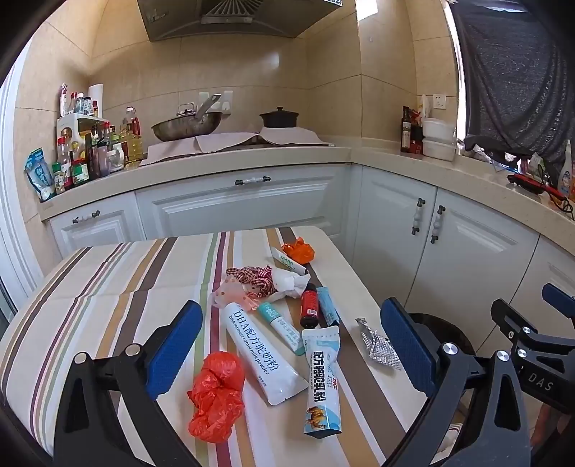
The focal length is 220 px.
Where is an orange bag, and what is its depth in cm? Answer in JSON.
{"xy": [300, 252], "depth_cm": 37.6}
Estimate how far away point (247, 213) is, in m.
0.748
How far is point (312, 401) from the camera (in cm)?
14.9
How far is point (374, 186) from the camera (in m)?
0.761
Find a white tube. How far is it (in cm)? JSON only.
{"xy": [280, 382], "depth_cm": 18.4}
